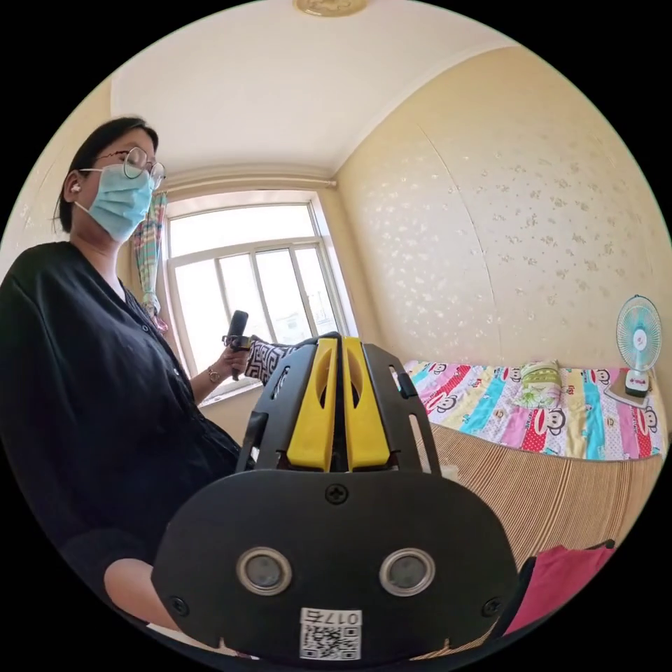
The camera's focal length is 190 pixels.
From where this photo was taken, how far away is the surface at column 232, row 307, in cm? 187.7
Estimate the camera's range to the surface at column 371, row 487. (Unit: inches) 1.8
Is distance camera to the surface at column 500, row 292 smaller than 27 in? no
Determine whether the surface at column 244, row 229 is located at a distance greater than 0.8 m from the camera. yes
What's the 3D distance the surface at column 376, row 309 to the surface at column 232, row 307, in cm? 165.6
